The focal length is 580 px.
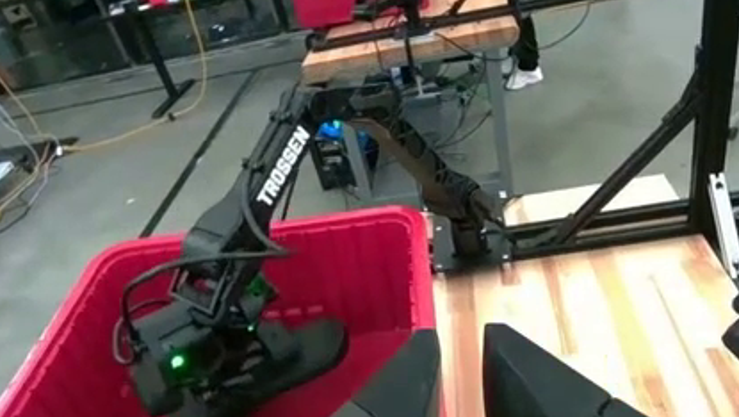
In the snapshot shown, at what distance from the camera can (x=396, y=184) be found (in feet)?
8.428

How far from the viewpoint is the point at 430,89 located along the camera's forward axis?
3051 millimetres

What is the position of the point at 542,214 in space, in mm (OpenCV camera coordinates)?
(306, 11, 1001)

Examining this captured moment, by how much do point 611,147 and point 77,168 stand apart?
3.403m

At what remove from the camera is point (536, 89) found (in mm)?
3511

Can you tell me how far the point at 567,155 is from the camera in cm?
279.3

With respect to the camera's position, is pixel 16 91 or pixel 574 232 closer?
pixel 574 232

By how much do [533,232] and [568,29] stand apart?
3.763m

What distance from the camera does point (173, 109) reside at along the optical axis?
458.0 cm

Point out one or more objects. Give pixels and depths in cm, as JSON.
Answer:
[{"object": "slide", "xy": [291, 355], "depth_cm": 71.0}]

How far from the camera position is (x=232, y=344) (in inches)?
24.19

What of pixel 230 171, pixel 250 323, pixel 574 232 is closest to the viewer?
pixel 250 323

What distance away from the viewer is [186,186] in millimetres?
3424

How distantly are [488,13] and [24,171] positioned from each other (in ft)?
11.216

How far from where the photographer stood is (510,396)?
0.264 feet

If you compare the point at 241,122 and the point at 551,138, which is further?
the point at 241,122

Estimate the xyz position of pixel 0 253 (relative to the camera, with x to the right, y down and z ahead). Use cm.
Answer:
(-200.3, 25.4, 326.6)

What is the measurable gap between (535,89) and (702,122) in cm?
286.4
